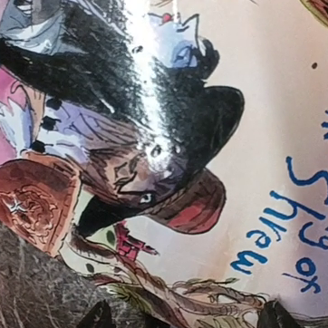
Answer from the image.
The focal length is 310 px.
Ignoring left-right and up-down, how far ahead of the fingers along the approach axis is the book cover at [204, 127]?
1.6 cm
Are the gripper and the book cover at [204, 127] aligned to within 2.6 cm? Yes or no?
no
